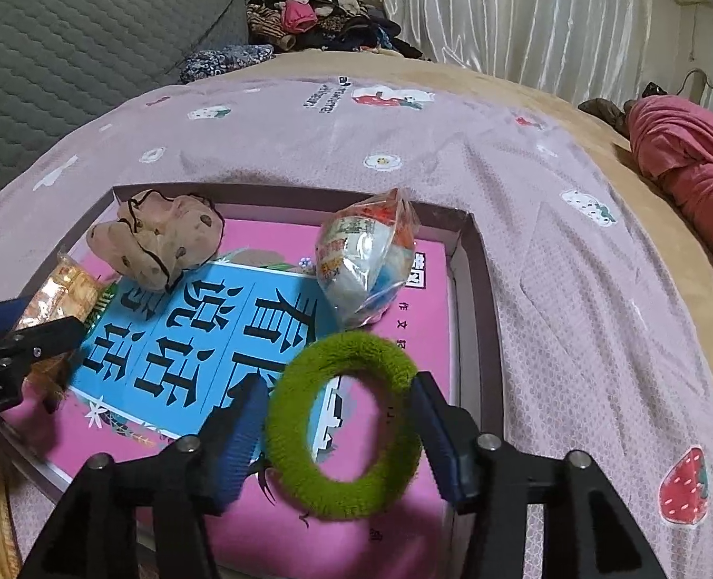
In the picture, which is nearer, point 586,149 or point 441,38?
point 586,149

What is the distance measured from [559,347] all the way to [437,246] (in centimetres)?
10.7

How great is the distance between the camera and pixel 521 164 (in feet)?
1.075

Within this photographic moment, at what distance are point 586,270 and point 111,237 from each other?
1.079ft

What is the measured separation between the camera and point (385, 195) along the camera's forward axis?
6.86 inches

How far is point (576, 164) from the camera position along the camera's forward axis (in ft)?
1.228

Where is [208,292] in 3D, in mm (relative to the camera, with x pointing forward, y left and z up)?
(186, 91, -2)

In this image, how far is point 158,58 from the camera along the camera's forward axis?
668mm

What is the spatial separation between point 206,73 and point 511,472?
1.153 m

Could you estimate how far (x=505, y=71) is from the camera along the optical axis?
1.720 metres

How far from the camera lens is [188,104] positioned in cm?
45.4

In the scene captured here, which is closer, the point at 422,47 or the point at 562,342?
the point at 562,342

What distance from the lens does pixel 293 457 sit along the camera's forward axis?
0.360 feet

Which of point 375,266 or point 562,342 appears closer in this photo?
point 375,266

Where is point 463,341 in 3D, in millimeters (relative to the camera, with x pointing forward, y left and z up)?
(168, -58, -28)

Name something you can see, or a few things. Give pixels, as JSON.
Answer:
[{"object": "green ring", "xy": [344, 429]}]

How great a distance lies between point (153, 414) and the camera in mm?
131

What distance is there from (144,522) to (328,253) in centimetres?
15.9
